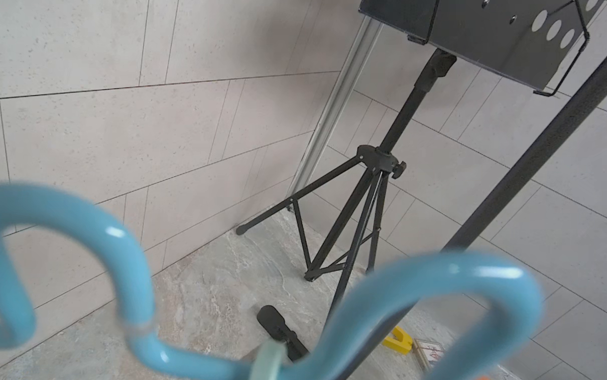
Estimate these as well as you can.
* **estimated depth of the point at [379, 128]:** 83.6 centimeters
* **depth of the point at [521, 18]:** 47.5 centimeters
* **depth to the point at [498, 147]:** 75.2 centimeters
